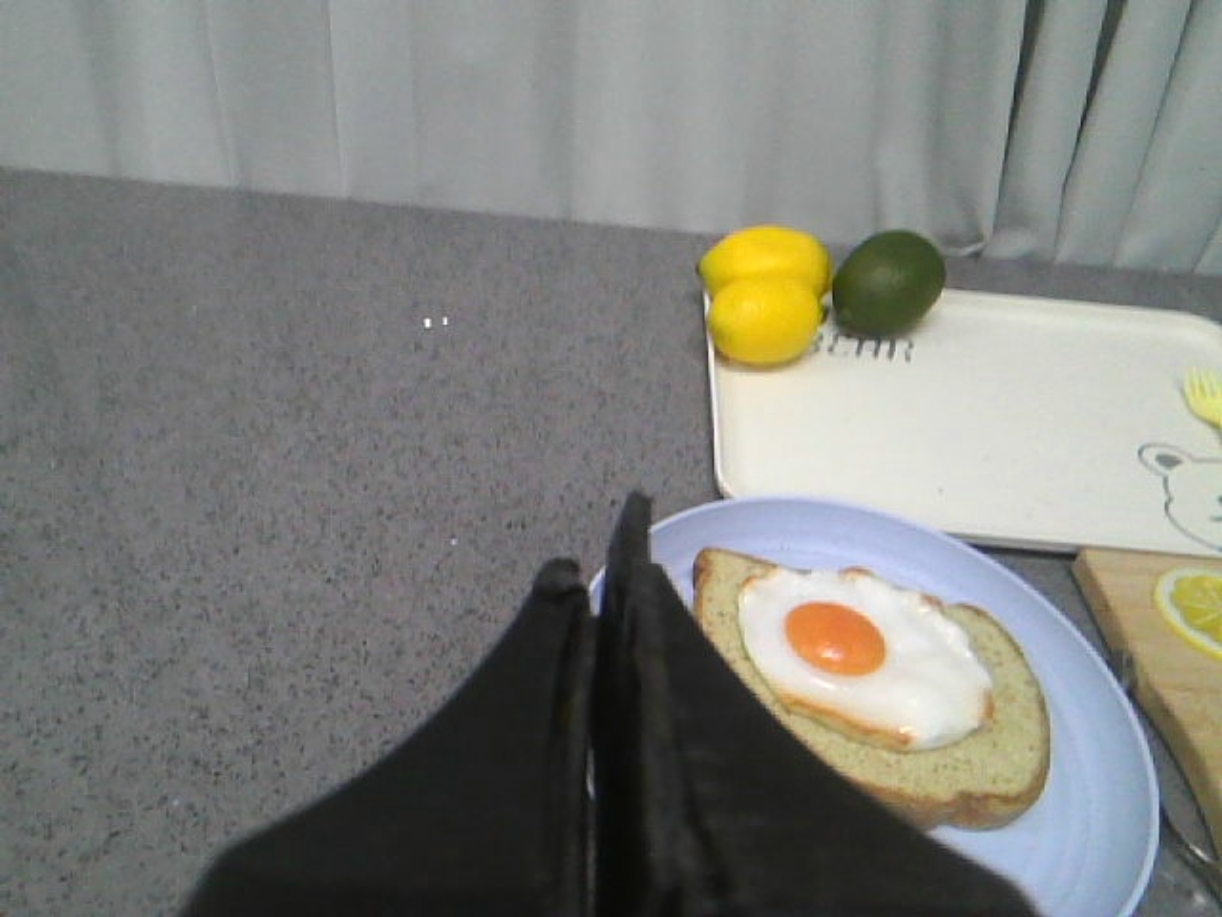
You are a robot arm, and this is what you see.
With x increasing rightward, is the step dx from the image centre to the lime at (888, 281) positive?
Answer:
yes
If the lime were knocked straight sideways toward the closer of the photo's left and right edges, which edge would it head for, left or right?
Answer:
right
